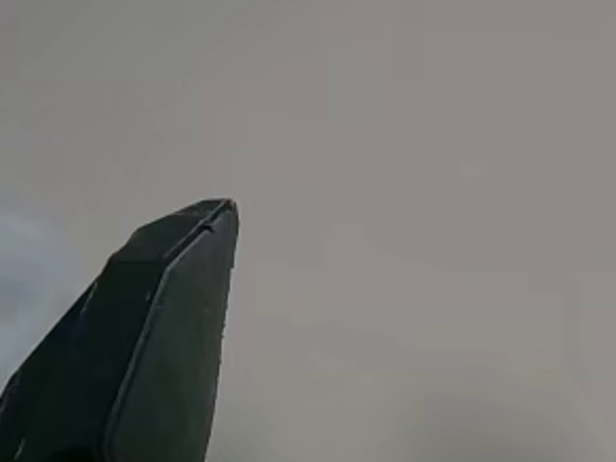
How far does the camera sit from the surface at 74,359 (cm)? The surface at 74,359 is at a depth of 8.9 cm.
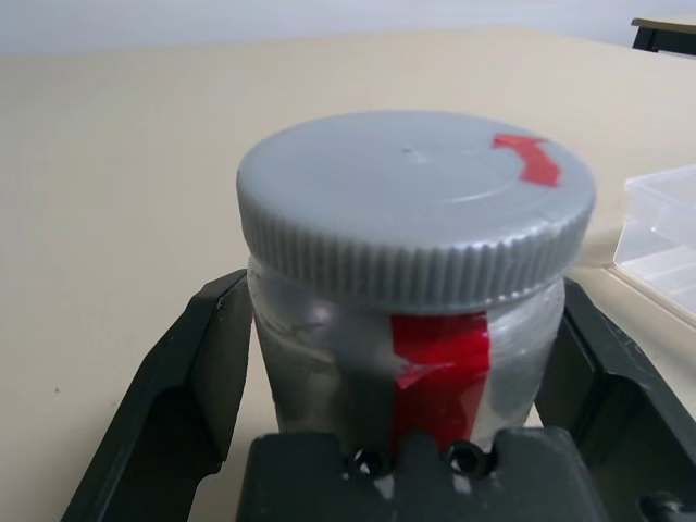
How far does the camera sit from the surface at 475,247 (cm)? The surface at 475,247 is at a depth of 5.3 cm.
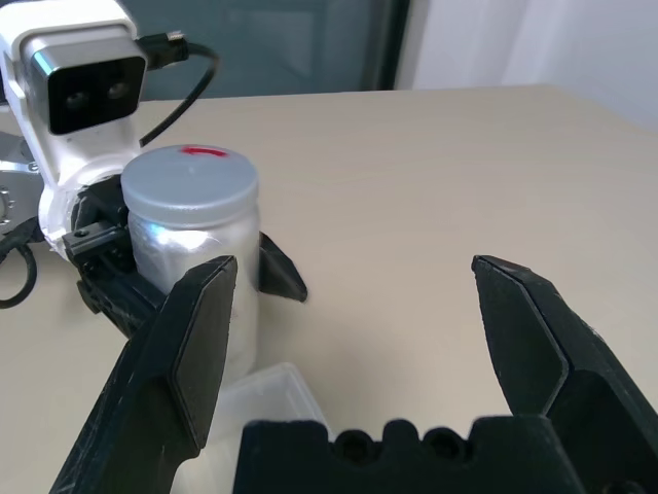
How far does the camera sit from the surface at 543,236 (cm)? The surface at 543,236 is at a depth of 42.9 cm.
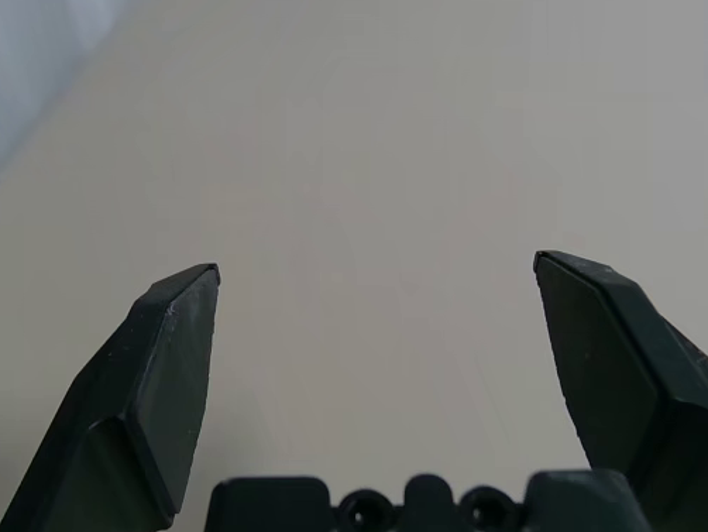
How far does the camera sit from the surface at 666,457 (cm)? The surface at 666,457 is at a depth of 8.4 cm.
